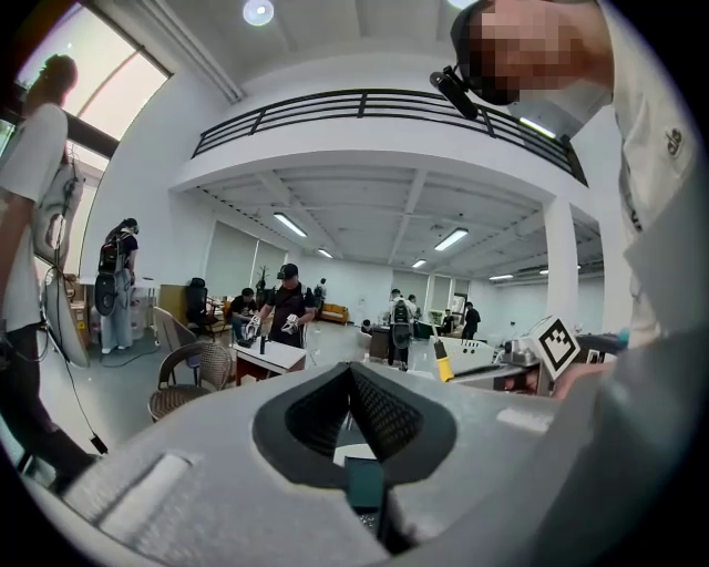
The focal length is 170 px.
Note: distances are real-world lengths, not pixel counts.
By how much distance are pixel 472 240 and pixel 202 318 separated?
614.1cm

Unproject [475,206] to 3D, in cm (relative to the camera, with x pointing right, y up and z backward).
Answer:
(184.1, 110.0, -201.3)

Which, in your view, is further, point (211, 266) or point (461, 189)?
point (211, 266)

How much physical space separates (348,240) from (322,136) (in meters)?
3.273

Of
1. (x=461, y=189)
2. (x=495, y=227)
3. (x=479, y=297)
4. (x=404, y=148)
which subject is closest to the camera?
(x=404, y=148)

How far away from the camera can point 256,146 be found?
4.888 feet

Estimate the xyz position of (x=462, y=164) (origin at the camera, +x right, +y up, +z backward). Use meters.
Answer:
(0.978, 1.024, -1.130)

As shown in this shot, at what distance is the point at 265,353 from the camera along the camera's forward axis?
1393 mm

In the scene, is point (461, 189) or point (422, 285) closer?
point (461, 189)

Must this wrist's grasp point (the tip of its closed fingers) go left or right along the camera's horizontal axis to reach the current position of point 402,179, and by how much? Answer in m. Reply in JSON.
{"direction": "right", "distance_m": 0.653}

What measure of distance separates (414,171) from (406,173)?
0.374 feet

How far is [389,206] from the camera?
2613mm

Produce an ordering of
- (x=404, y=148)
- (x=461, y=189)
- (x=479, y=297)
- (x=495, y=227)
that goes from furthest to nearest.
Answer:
(x=479, y=297)
(x=495, y=227)
(x=461, y=189)
(x=404, y=148)

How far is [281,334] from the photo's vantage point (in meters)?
1.762

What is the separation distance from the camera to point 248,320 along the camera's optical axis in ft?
9.790

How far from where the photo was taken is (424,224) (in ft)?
9.719

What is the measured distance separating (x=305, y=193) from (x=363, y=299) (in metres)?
3.321

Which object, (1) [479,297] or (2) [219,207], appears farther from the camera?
(1) [479,297]

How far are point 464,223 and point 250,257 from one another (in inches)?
204.98

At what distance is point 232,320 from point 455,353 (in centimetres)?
483.1

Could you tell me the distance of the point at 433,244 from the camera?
12.680ft

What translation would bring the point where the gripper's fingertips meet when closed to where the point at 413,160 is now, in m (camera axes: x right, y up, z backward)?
(0.551, 1.131, -1.137)

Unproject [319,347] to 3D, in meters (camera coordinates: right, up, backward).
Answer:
(-0.740, -1.574, -3.773)

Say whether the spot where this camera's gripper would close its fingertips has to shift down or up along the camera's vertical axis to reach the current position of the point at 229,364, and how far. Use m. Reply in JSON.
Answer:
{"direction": "down", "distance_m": 0.430}

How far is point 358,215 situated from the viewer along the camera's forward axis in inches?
122.67

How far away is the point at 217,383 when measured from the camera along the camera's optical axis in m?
0.761

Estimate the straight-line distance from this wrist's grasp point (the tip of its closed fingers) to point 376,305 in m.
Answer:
4.851
